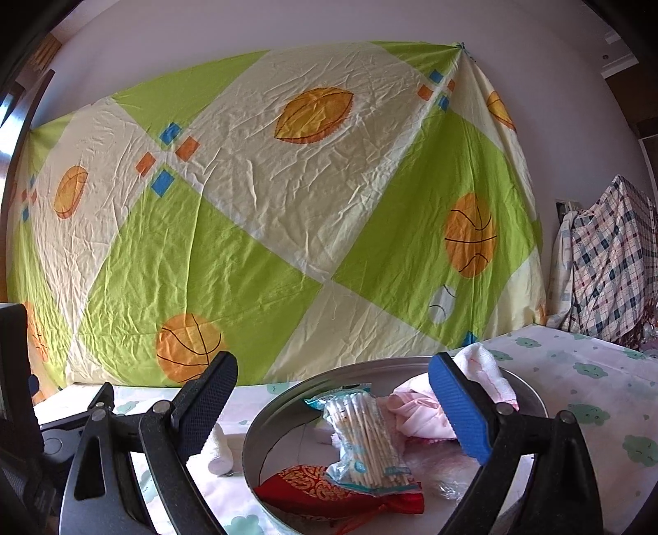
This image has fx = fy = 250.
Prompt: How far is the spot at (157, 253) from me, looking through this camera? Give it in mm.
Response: About 344 mm

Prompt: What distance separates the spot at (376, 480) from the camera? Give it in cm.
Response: About 13.4 cm

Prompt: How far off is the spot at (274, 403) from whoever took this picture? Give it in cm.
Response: About 23.7 cm

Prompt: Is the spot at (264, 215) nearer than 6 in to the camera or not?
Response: No

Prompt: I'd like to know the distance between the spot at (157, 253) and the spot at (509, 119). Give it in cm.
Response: About 80.0 cm

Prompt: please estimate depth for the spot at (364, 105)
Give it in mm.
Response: About 376 mm

